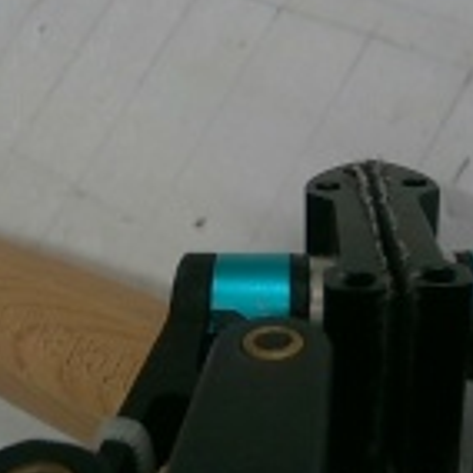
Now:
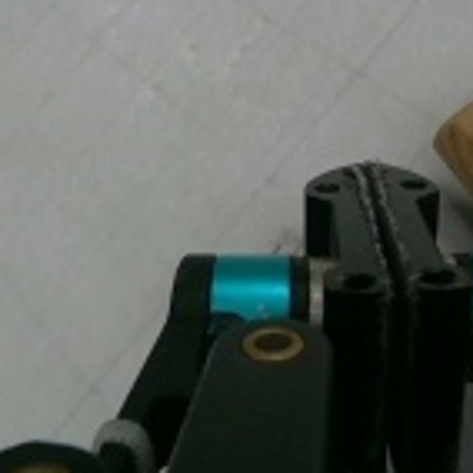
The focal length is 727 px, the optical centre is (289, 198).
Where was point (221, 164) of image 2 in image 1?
out of view
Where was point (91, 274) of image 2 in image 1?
out of view
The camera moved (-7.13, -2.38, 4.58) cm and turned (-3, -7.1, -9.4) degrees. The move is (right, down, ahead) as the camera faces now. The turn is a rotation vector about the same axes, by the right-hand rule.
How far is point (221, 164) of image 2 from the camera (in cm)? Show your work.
Same point in image 1: out of view, so can't triangulate
Depth ≈ 13.0 cm
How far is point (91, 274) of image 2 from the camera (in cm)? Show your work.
Same point in image 1: out of view, so can't triangulate
Depth ≈ 13.2 cm
